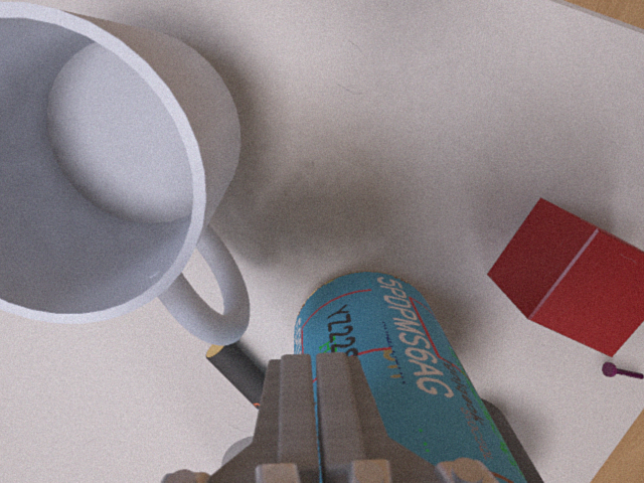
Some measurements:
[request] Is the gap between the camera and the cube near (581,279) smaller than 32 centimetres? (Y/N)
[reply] Y
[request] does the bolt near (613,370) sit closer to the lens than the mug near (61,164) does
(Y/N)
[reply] N
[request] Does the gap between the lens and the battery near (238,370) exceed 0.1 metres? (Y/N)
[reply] Y
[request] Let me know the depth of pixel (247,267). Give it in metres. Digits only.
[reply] 0.205
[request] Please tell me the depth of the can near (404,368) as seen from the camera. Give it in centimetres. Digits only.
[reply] 14.0
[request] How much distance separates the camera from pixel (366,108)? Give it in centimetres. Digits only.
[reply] 18.3
